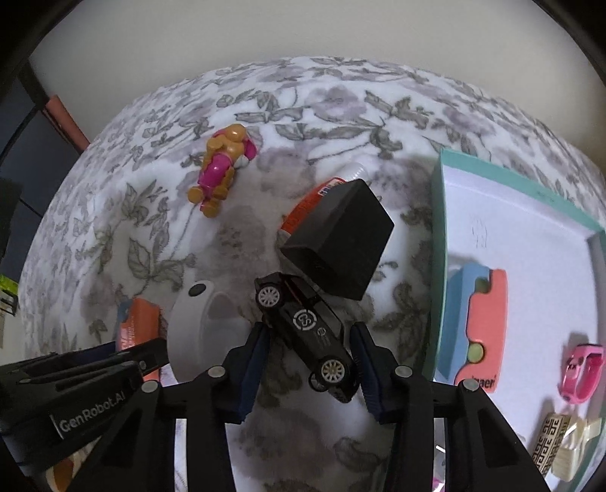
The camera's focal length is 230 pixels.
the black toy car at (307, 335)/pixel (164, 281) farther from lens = pixel (164, 281)
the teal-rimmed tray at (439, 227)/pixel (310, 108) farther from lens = pixel (310, 108)
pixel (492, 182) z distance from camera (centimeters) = 13
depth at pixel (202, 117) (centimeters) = 24
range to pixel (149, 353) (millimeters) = 108
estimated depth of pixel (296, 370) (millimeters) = 120
